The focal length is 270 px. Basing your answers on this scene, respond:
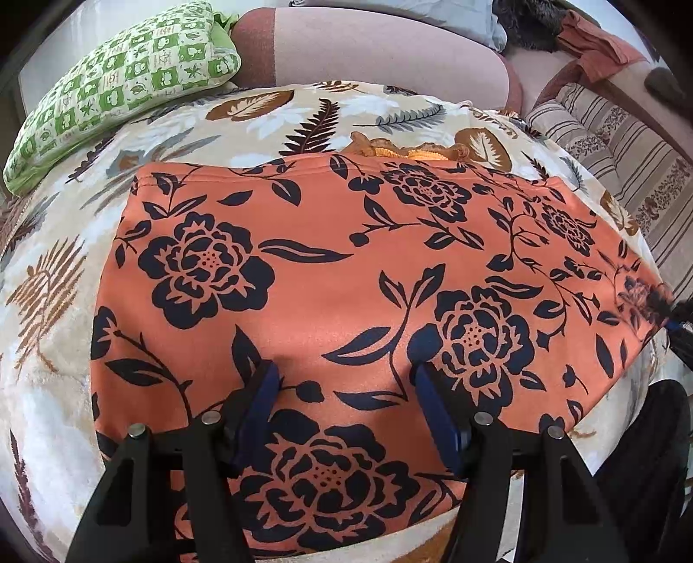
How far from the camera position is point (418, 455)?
97 mm

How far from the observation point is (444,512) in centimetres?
8.3

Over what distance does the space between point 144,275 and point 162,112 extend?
38.3 centimetres

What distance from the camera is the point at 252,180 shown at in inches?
6.72

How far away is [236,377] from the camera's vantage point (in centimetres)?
10.3

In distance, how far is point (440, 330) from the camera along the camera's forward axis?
4.94 inches

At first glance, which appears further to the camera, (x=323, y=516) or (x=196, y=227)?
(x=196, y=227)

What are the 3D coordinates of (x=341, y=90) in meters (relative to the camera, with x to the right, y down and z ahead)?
(-0.010, -0.374, 0.374)

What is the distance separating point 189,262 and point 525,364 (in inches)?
7.58

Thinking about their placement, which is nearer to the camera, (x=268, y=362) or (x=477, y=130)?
(x=268, y=362)

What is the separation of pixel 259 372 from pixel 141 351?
0.202ft

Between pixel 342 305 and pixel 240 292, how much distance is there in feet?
0.166

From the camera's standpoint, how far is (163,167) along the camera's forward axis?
0.146m

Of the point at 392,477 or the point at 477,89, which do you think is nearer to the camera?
the point at 392,477

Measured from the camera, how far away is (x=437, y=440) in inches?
3.18

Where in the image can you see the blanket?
(56,347)

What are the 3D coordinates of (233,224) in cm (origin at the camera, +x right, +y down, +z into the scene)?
(-6.9, -4.4, 14.7)

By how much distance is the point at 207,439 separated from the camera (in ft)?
0.203

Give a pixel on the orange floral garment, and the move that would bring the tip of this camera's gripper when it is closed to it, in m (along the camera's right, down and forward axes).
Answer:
[329, 277], offset (-0.008, -0.045, 0.004)
